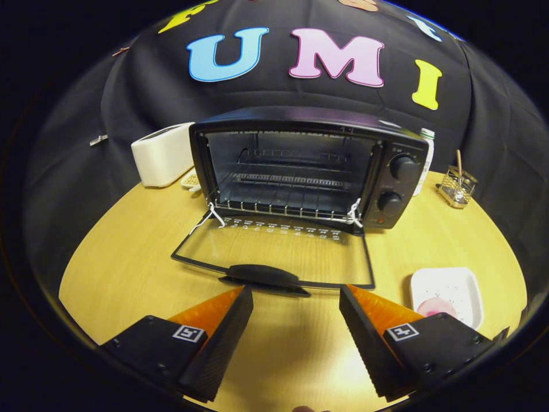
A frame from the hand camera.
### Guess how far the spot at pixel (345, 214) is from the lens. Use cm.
Roughly 28.4 cm

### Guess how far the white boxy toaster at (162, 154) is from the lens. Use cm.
Roughly 41.5 cm

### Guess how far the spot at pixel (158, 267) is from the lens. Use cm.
Roughly 26.4 cm

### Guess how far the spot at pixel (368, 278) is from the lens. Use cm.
Roughly 22.7 cm

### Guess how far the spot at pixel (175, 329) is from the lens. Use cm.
Roughly 6.5 cm

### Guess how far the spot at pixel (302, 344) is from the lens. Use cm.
Roughly 16.1 cm

